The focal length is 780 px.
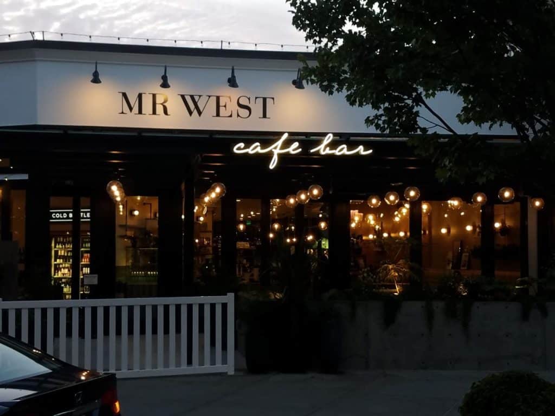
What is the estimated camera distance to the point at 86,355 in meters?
9.34

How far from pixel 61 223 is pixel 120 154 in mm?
3572

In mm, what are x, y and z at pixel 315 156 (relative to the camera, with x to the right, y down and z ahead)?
(649, -870, 13211)

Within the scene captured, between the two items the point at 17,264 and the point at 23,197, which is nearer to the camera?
the point at 17,264

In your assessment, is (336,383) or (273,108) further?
(273,108)

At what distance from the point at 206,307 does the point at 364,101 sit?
11.5ft

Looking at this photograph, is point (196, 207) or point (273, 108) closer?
point (273, 108)

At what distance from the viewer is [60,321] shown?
912 cm

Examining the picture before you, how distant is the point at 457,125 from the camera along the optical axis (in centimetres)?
1355

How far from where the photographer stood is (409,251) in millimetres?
17547

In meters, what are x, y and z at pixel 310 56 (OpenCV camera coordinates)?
(0.57, -2.65, 13.62)

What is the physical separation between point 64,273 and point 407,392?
926cm

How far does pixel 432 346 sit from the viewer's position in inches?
402

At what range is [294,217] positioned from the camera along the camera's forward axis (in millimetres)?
17984

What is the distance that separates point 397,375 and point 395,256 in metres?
7.60

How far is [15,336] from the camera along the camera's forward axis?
9.34 metres

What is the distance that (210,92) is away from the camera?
525 inches

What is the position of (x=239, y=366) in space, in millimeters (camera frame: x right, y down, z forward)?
(-513, 2134, 10430)

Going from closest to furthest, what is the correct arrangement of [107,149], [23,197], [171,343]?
[171,343], [107,149], [23,197]

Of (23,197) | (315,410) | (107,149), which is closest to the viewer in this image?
(315,410)

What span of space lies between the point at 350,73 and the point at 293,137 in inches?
219

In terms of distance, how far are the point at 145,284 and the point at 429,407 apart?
28.8ft

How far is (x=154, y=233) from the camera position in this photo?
627 inches
